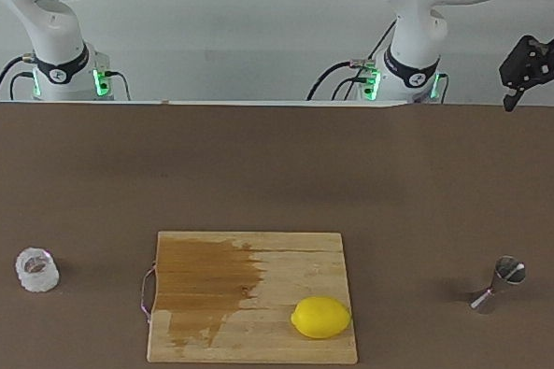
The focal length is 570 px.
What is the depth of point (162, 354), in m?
0.897
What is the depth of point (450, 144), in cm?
117.2
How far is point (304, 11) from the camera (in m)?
1.805
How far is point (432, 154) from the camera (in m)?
1.162
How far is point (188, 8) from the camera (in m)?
1.777
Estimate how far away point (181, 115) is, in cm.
122.7
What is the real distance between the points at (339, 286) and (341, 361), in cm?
12.9
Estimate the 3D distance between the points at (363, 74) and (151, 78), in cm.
84.4
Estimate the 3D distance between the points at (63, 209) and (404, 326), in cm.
64.3
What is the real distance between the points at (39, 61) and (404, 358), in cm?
97.3
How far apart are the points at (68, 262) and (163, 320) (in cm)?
21.1
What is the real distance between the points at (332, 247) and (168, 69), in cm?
117.2
